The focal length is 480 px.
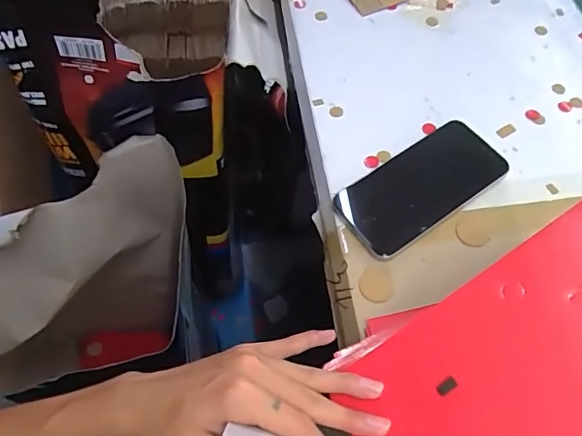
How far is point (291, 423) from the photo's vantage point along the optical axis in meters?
0.298

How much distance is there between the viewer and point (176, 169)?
24.67 inches

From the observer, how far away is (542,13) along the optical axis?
551mm

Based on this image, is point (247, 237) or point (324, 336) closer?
point (324, 336)

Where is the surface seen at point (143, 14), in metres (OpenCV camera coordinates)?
(-0.166, -0.230, 0.552)

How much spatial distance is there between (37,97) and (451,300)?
0.457m

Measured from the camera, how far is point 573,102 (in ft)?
1.583

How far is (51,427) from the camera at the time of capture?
1.076 ft

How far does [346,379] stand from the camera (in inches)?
12.39

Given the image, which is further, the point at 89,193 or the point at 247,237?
the point at 247,237

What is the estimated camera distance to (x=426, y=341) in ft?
1.052

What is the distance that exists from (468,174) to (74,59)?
397mm

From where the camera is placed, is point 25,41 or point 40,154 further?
point 40,154

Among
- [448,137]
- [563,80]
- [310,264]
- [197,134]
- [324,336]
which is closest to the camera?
[324,336]

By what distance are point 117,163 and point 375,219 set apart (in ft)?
1.112

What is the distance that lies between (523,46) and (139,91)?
0.421 meters

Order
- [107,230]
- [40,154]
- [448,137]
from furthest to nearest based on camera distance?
[40,154] → [107,230] → [448,137]

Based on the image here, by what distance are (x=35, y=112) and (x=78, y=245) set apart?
0.190 meters

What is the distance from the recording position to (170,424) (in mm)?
293

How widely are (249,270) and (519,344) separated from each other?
1002 millimetres

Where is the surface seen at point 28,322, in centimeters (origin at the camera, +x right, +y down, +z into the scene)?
(-34.9, 13.9, 66.0)

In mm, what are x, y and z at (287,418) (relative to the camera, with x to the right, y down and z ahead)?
(-2, 125, 298)

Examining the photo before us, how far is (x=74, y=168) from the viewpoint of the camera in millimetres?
622
